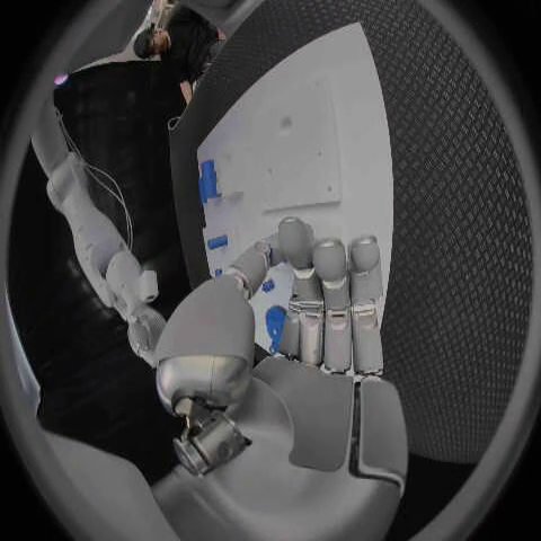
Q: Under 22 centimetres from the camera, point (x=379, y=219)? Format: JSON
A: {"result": true}
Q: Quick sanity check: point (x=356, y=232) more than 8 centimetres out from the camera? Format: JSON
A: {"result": true}
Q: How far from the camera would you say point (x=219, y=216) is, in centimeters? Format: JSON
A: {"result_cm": 28.5}
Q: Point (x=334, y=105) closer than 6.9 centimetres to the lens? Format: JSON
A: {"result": false}
